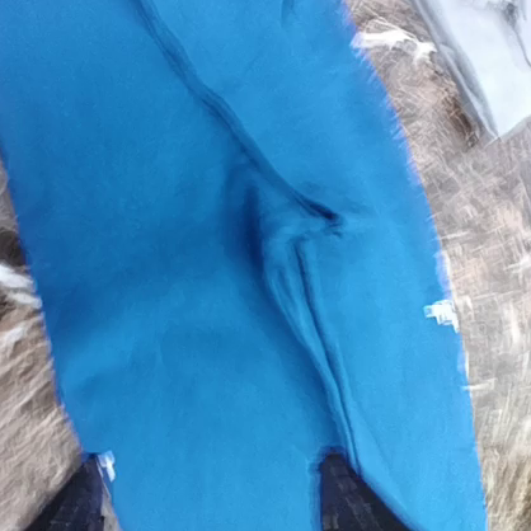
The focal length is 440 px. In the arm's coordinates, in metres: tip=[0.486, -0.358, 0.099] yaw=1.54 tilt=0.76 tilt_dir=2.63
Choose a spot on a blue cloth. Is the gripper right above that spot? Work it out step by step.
Blue cloth: pixel (229, 238)
Where the gripper would land: (130, 418)
Gap right in the image ~ 0.044 m
Gap up in the image ~ 0.077 m
Image right, in the arm's axes = (cos(yaw), sin(yaw)) = (cos(1.54), sin(1.54)) = (0.031, 1.000)
Image up, in the arm's axes = (-sin(yaw), cos(yaw)) = (-1.000, 0.031)
Move = gap right * image right + gap up * image up = 0.044 * (0.031, 1.000) + 0.077 * (-1.000, 0.031) = (-0.076, 0.046) m
Goal = tip + move = (0.486, -0.358) + (-0.076, 0.046) = (0.410, -0.312) m
Distance to move = sqrt((-0.076)**2 + 0.046**2) = 0.089 m
Lined up (within 0.02 m)? 0.089 >= 0.02, so no
